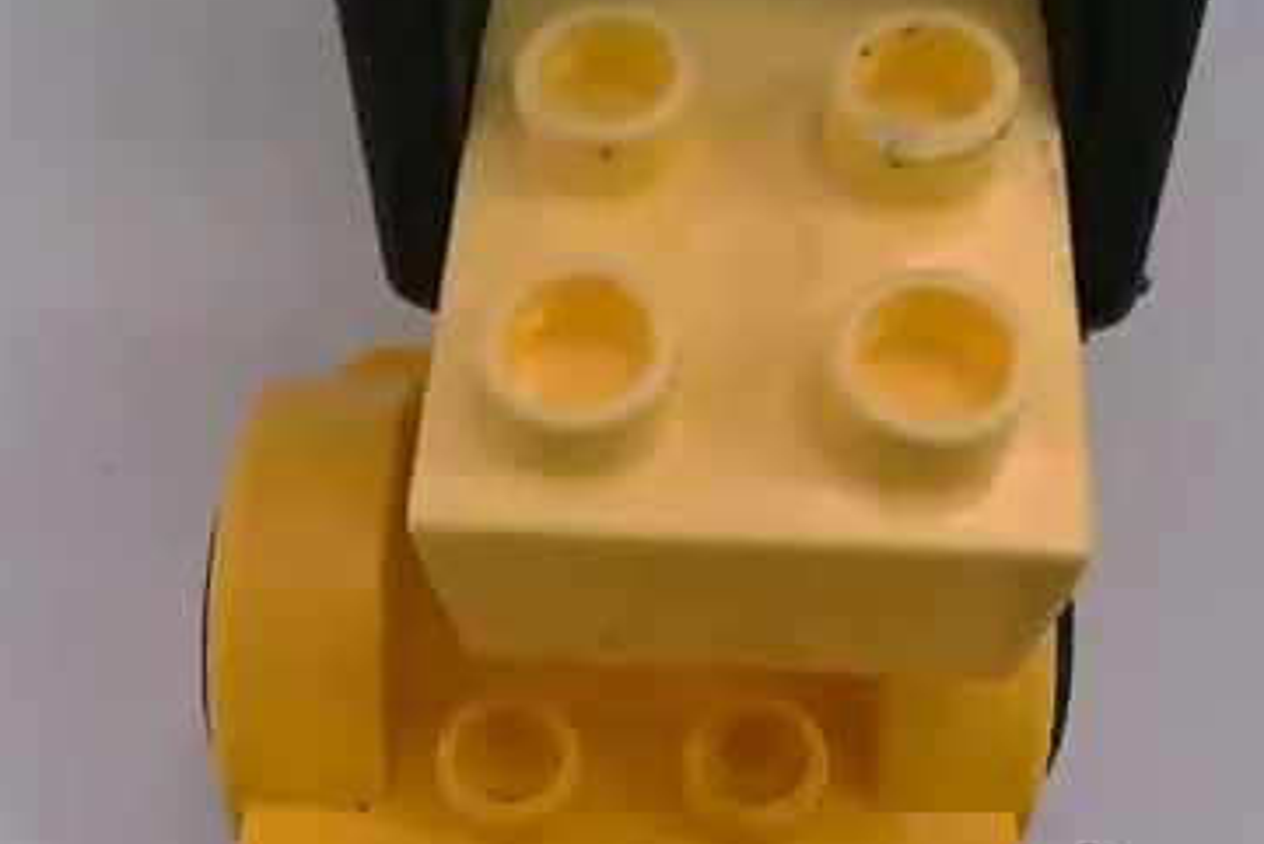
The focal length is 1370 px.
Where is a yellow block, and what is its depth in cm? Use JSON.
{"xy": [751, 414], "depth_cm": 6.7}
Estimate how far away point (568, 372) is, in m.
0.069
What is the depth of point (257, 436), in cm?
9.4
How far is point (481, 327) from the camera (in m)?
0.070
